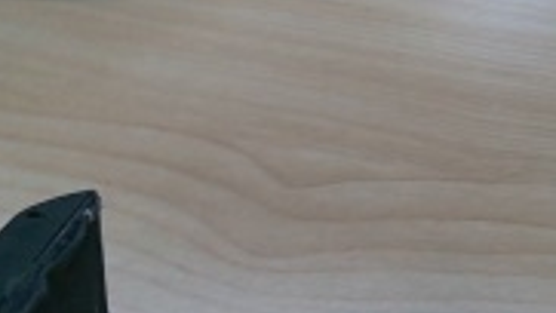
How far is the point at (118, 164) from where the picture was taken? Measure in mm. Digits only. 206
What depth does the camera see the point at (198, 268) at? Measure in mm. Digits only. 180
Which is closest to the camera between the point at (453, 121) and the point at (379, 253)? point at (379, 253)
